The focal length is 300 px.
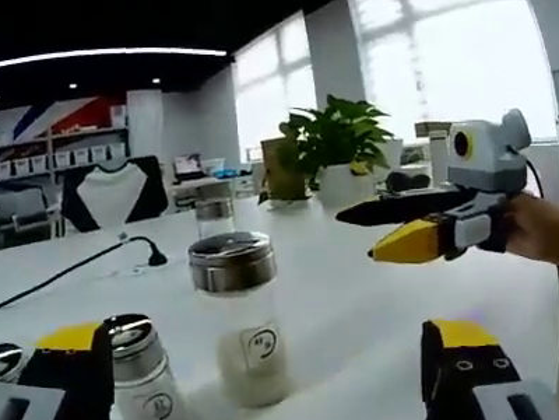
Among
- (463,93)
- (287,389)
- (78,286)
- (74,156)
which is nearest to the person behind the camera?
(287,389)

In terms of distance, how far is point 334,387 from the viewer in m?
0.193

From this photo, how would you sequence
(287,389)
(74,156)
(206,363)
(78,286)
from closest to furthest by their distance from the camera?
(287,389) < (206,363) < (78,286) < (74,156)

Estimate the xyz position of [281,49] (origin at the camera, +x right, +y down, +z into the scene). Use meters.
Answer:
(0.039, -1.988, 3.280)

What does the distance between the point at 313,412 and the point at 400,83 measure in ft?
8.660

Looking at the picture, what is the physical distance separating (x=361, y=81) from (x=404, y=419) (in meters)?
2.800

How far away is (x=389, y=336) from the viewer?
0.246 meters

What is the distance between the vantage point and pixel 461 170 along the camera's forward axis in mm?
237

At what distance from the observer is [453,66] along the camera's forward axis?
6.012 feet

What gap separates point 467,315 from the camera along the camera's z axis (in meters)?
0.244

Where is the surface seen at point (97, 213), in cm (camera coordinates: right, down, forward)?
(-73.6, 2.1, 102.6)

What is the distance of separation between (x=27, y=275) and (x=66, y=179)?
0.714 meters

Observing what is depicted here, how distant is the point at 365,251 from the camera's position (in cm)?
49.3

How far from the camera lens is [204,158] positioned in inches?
205.52

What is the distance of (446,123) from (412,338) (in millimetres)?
1694

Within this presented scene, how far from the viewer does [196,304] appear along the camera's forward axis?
35.5 centimetres

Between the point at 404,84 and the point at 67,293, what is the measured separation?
8.668 ft

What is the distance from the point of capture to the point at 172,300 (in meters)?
0.368

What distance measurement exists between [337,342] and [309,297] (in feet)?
0.335

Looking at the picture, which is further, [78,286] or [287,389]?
[78,286]

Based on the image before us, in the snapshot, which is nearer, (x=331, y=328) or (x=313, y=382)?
(x=313, y=382)

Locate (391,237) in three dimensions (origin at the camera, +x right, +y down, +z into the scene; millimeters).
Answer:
(75, 19, 186)
